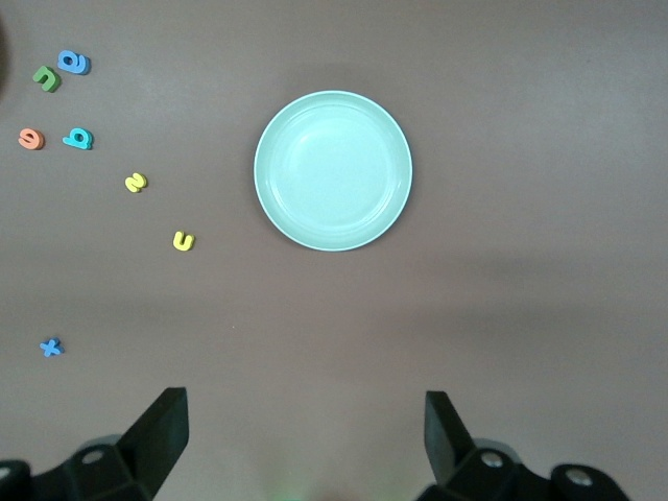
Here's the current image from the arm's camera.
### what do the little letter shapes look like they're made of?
Plastic or foam, by the look

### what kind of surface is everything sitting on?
A plain, smooth grey-brown surface, like a tabletop.

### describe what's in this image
A top-down view of a mint-green plate on a grey-brown surface, with small colorful letter-shaped pieces scattered to its left and two black gripper fingers at the bottom edge.

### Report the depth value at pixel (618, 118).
51.0 centimetres.

